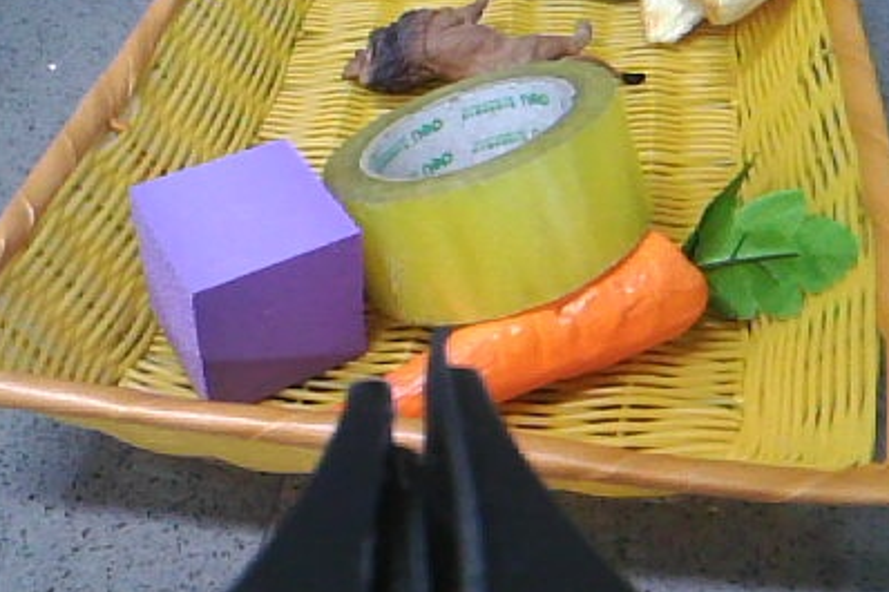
[INFO] the orange carrot located at (651, 298) offset left or right of the gripper: 78 mm to the right
[INFO] TCP to the toy carrot located at (749, 262) along tool axis: 247 mm
[INFO] distance, fingertips to the tape: 228 mm
[INFO] the toy carrot located at (749, 262) horizontal side vs hand: Right
[INFO] claw tip to the purple block distance: 222 mm
[INFO] jaw tips to the orange carrot located at (651, 298) forward along the approach axis: 223 mm
